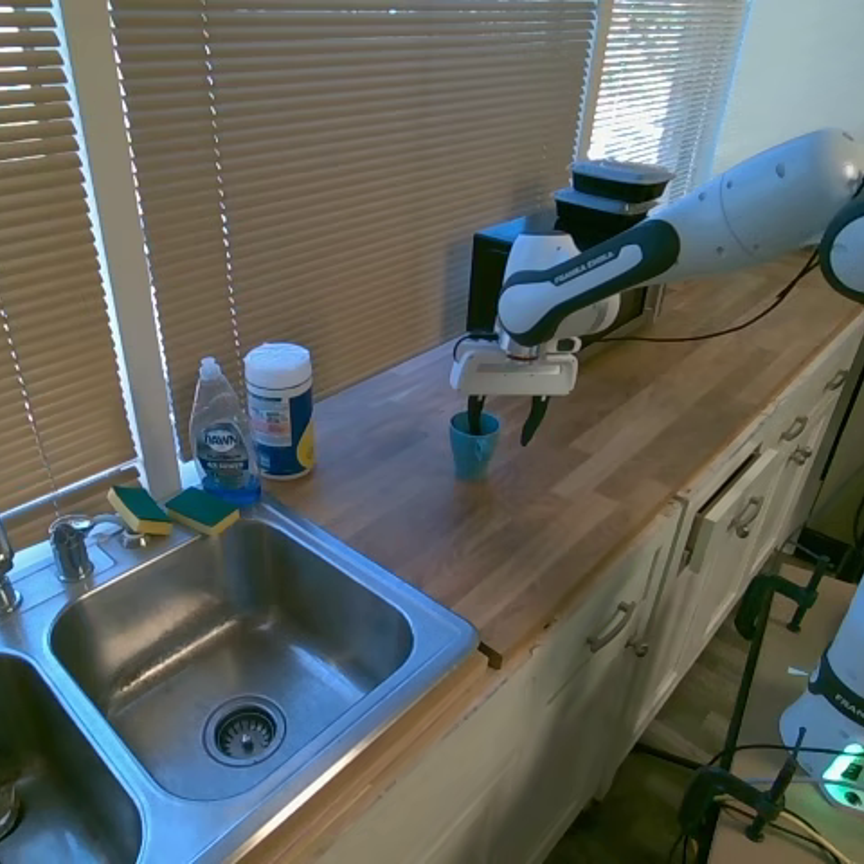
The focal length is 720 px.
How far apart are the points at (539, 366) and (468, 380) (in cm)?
11.2
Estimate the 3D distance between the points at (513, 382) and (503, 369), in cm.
2.9
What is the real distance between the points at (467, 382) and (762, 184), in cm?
48.3
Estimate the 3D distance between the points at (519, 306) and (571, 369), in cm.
24.5
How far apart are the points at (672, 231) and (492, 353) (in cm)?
34.9
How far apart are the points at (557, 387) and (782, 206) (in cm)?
46.6
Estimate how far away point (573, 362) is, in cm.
111.4
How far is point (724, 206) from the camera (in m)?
0.76
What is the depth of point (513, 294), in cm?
93.2
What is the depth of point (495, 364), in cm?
110.6
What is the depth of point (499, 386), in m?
1.12
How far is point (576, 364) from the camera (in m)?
1.12
